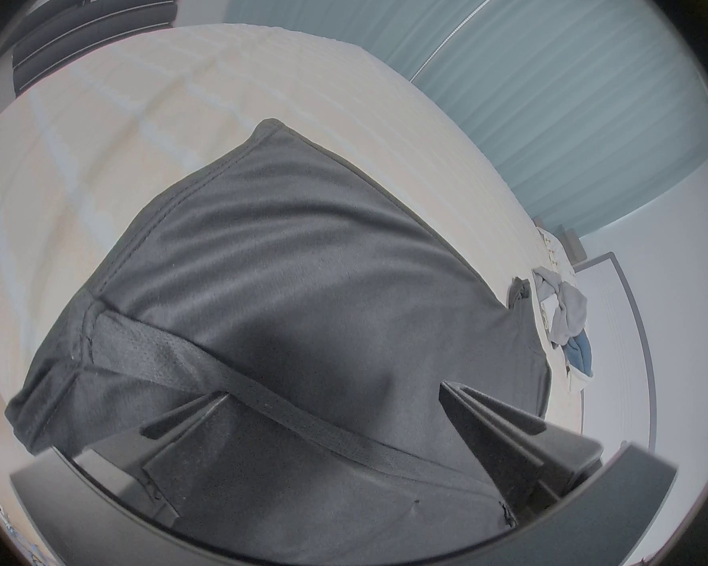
nearer of the spot at (274,128) and the spot at (309,284) ... The spot at (309,284).
depth of the spot at (530,319) ... 30.9 centimetres.
the spot at (309,284) to the spot at (318,130) dist ... 18.6 centimetres.
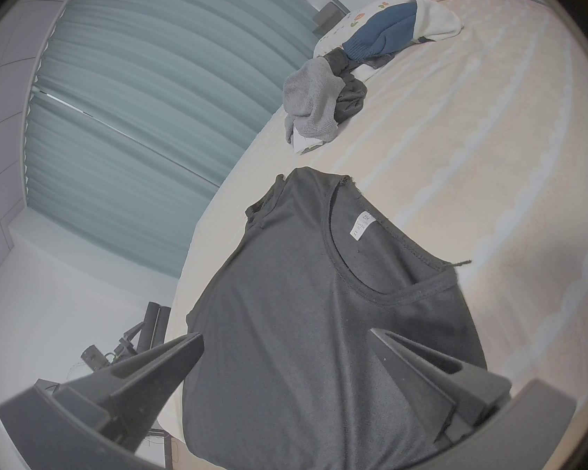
nearer of the spot at (326,256) and the spot at (288,221) ... The spot at (326,256).
depth of the spot at (373,127) ... 25.5 centimetres.
the spot at (292,158) to the spot at (224,123) dist ... 124.5 centimetres.
